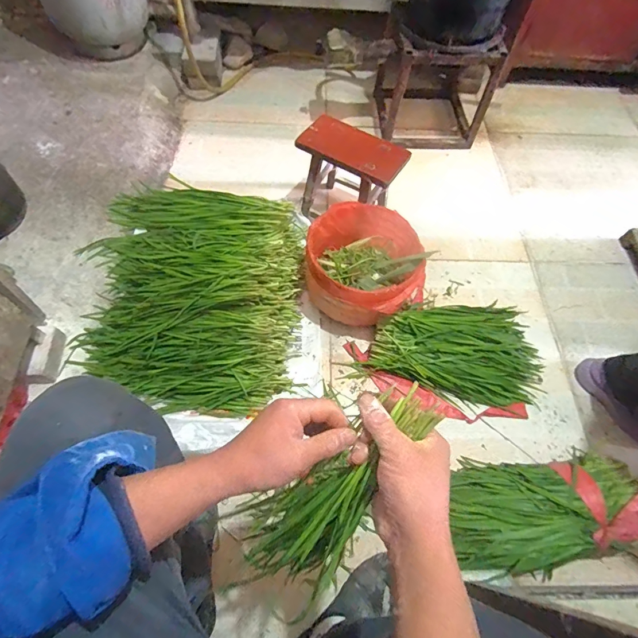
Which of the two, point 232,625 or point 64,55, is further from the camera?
point 64,55

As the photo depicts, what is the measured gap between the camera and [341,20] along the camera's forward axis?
1.572 m

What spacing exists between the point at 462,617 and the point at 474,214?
1.162m

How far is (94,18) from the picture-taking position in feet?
4.090

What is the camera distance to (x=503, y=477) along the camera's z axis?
78.8 cm

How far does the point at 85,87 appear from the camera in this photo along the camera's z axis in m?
1.342

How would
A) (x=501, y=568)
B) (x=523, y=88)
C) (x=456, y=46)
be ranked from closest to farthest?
(x=501, y=568) < (x=456, y=46) < (x=523, y=88)

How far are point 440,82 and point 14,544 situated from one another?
6.168 ft

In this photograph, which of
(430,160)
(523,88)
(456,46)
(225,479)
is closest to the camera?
(225,479)

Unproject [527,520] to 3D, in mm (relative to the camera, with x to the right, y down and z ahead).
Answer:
(394, 381, 728)

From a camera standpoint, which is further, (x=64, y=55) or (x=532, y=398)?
(x=64, y=55)

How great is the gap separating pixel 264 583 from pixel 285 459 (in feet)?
1.844

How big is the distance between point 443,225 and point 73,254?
107.3 cm

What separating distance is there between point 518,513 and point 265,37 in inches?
71.78

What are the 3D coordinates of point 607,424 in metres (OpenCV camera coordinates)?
(0.692, 0.252, 0.923)

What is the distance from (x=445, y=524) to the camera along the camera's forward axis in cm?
32.3

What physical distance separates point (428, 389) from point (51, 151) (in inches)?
52.05

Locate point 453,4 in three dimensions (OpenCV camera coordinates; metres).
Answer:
(0.357, -0.834, 1.024)

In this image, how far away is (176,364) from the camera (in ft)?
2.892

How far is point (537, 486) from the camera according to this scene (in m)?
0.763

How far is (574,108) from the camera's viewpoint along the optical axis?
148.3 cm

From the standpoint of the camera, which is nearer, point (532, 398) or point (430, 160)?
point (532, 398)

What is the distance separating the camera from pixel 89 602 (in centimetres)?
32.1
